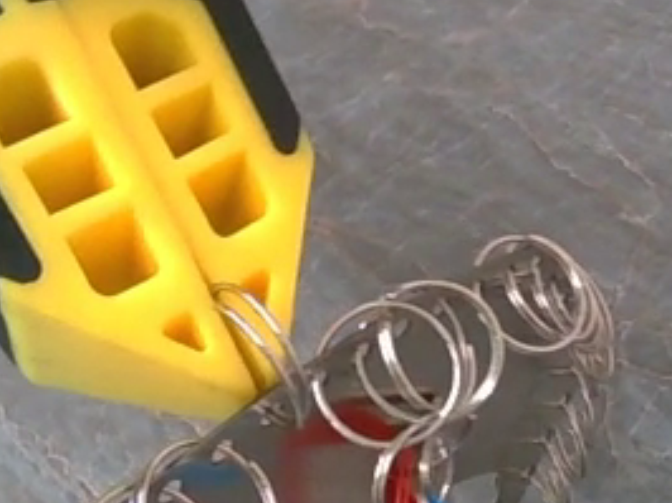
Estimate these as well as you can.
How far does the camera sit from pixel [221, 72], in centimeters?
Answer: 14.7
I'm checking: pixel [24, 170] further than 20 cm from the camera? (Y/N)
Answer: N
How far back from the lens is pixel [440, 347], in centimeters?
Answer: 15.2
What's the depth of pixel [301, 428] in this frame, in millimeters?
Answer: 143
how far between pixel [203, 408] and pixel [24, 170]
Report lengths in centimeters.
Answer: 4.3
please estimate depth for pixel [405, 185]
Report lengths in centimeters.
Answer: 42.0
